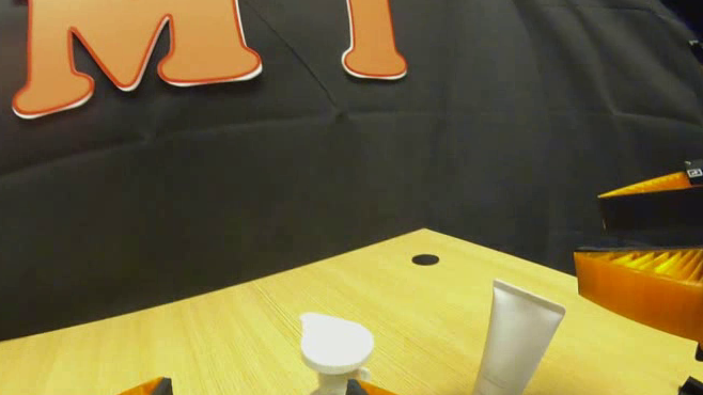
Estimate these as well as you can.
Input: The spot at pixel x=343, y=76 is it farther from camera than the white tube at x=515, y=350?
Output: Yes
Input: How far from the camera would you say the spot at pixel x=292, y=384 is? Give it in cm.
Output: It's about 30.8 cm away.
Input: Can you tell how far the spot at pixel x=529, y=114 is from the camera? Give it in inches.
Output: The spot at pixel x=529, y=114 sits about 31.5 in away.
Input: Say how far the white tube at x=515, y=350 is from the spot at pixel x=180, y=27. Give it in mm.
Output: Close to 608 mm.
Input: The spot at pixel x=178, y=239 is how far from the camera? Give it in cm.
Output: Around 51.3 cm.
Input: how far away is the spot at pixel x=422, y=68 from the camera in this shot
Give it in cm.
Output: Maybe 70.9 cm.
